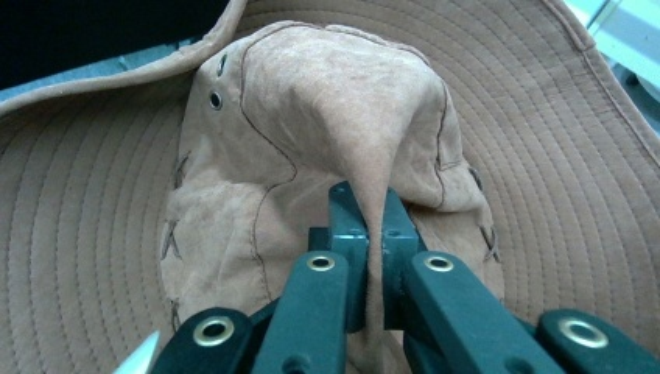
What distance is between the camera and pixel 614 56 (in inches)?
48.80

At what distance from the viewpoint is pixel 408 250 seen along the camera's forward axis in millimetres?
80
